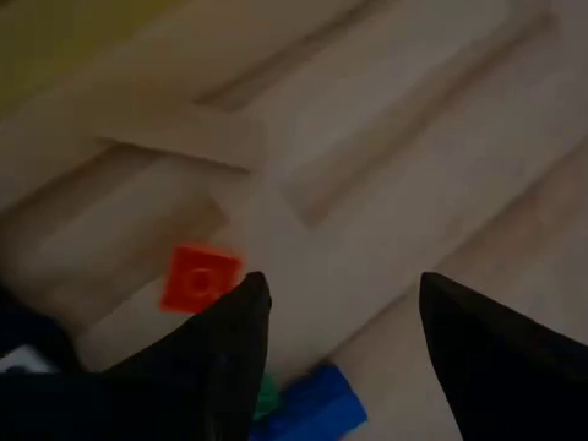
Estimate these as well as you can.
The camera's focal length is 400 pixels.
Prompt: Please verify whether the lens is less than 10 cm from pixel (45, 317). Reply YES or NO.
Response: NO.

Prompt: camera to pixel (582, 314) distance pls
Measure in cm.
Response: 25.5

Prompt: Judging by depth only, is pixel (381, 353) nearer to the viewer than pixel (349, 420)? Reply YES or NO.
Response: NO.

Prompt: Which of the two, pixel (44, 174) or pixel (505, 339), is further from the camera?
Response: pixel (44, 174)

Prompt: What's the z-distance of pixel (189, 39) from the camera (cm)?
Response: 19.8

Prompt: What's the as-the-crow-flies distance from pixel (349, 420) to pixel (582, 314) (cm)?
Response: 18.0

